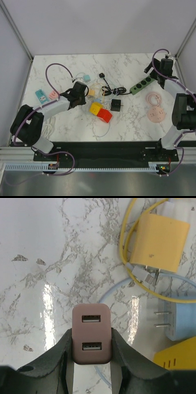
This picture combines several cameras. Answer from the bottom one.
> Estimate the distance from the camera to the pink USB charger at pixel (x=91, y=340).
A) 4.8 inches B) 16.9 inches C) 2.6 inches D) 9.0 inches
A
